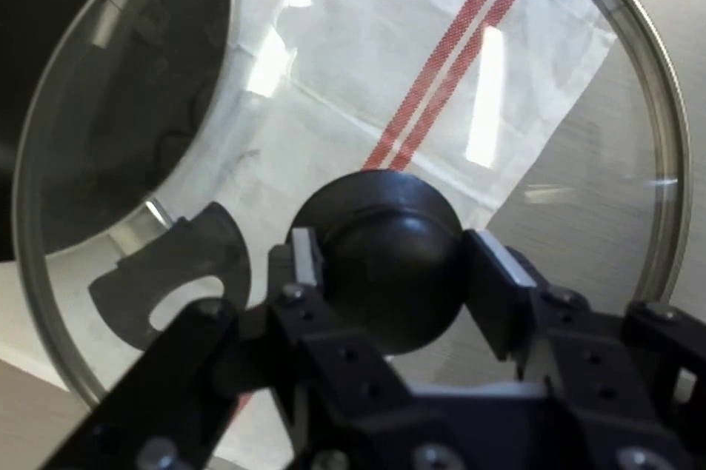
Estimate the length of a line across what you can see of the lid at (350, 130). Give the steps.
Actual size ≈ 24.2 cm
Edges: (15, 190), (673, 74)
Apparent size = √((673 − 15)² + (190 − 74)²) = 668 px
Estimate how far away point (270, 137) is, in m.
0.347
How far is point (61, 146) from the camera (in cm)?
20.4
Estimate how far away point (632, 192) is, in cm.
35.5
